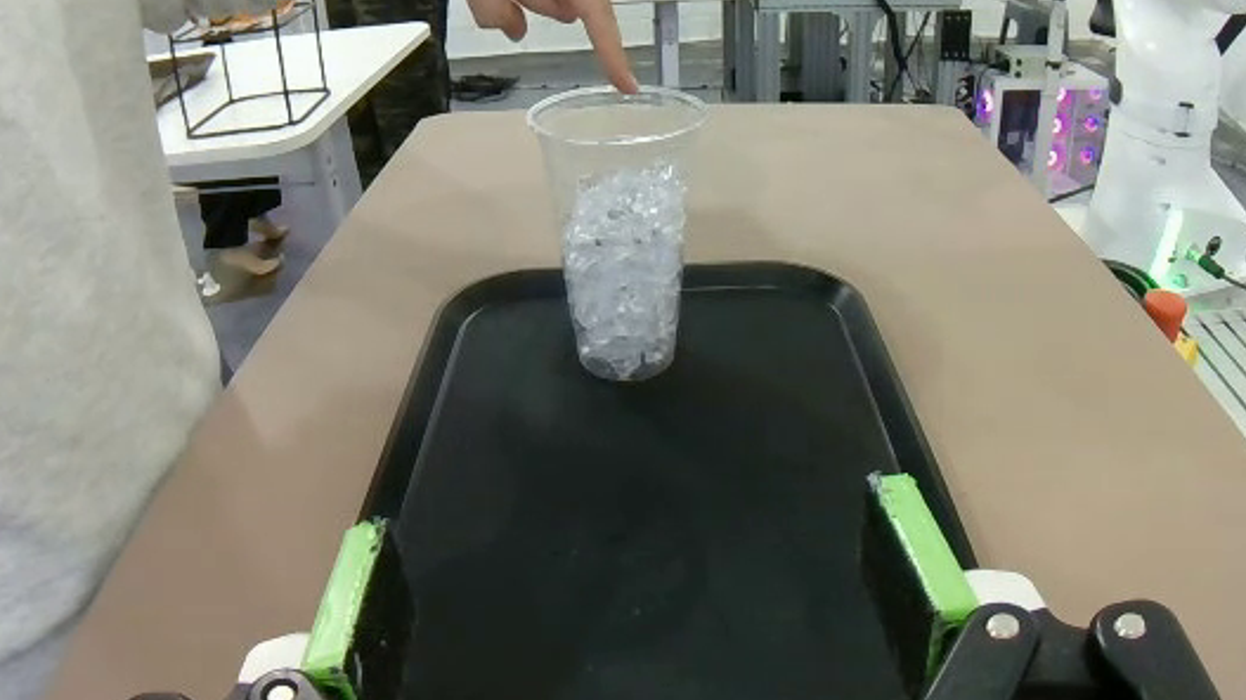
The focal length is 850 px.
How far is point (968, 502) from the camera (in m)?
0.377
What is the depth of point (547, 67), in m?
4.311
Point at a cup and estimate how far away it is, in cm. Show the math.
Pixel: (620, 242)
Edge pixels: (618, 93), (618, 379)
Size in pixels = 379 − 93 = 286 px
Physical size ≈ 15.7 cm
Depth = focal length × physical size / size in pixels = 850 × 15.7 / 286 = 46.7 cm
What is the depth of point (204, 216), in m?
2.435
